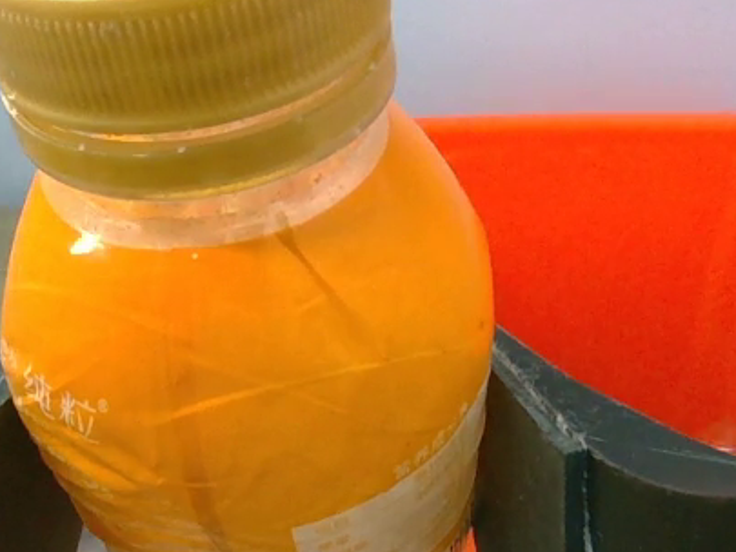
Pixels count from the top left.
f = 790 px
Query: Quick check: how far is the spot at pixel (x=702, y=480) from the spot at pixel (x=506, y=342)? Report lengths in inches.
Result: 2.1
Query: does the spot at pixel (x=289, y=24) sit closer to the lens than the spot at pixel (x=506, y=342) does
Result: Yes.
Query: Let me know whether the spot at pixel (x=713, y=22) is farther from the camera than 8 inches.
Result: Yes.
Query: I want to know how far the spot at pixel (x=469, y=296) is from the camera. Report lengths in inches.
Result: 3.8
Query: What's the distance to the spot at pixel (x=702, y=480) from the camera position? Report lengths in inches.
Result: 2.9
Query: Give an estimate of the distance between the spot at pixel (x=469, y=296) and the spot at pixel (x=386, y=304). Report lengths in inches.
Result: 0.6
